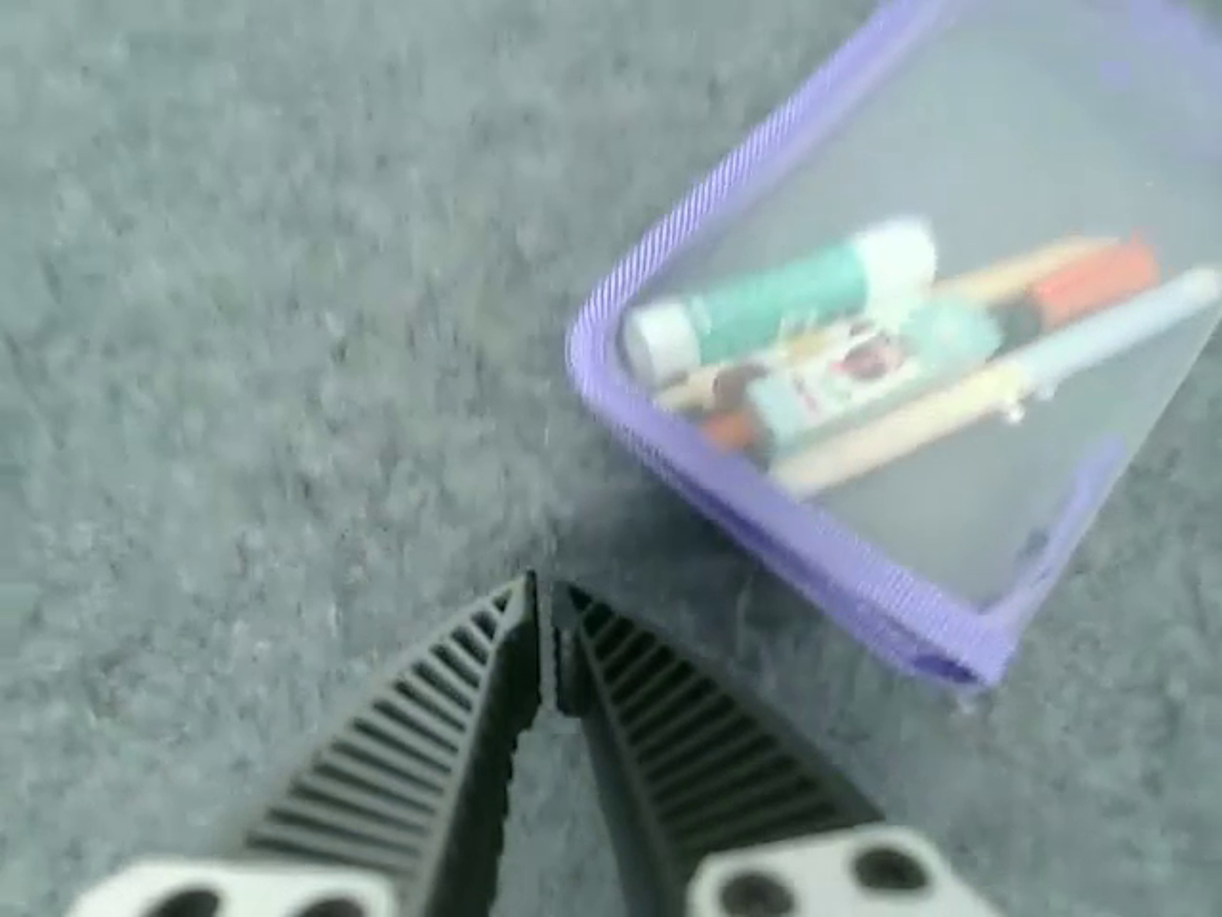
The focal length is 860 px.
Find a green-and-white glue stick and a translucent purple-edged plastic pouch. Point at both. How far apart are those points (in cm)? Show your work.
Green-and-white glue stick: pixel (884, 262), depth ~ 23.0 cm
Translucent purple-edged plastic pouch: pixel (881, 220), depth ~ 24.7 cm
Difference in the image plane ~ 1.6 cm
Depth difference = 24.7 - 23.0 = 1.7 cm
Total distance = sqrt(difference in the image plane**2 + depth difference**2) = sqrt(1.6**2 + 1.7**2) = 2.3 cm
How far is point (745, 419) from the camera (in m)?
0.215
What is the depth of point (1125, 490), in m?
0.220
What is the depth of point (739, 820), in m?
0.083
